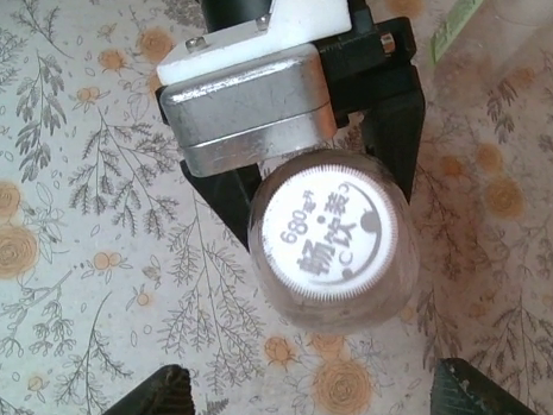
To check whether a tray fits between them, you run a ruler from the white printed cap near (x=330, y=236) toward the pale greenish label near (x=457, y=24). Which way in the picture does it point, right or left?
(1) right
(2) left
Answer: (1) right
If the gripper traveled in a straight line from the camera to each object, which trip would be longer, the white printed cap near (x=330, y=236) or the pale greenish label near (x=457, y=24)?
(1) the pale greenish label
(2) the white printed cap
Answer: (1) the pale greenish label
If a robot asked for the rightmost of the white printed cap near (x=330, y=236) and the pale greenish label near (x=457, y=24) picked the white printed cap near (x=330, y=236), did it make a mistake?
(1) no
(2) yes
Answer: (2) yes
